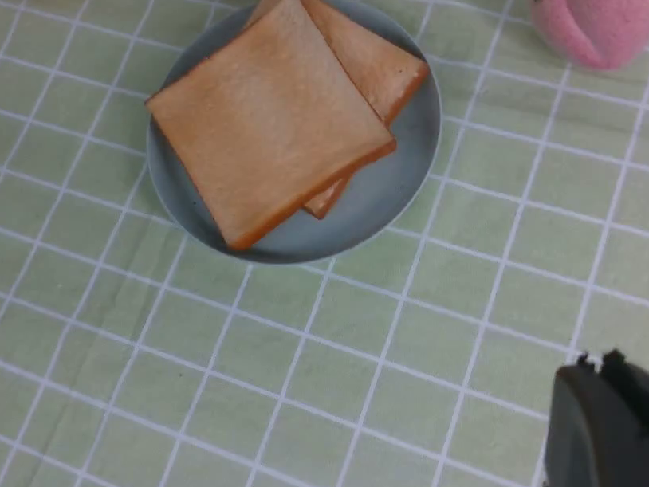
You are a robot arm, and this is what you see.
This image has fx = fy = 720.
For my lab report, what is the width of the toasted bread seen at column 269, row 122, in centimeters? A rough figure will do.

11 cm

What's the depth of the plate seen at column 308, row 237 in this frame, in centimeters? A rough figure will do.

44 cm

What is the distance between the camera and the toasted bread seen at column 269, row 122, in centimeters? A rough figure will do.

43 cm

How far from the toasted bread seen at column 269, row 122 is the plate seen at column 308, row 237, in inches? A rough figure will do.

3 in

